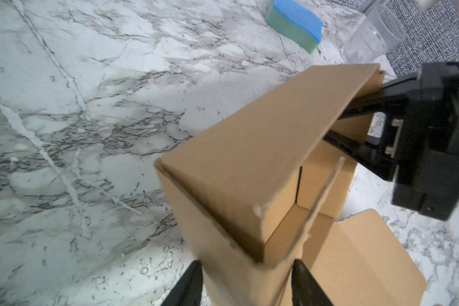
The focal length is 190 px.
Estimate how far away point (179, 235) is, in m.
0.186
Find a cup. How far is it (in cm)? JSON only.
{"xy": [379, 34], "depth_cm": 35.8}
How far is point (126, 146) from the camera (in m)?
0.191
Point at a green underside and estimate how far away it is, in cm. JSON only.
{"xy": [276, 20], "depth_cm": 34.1}
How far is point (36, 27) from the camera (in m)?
0.191
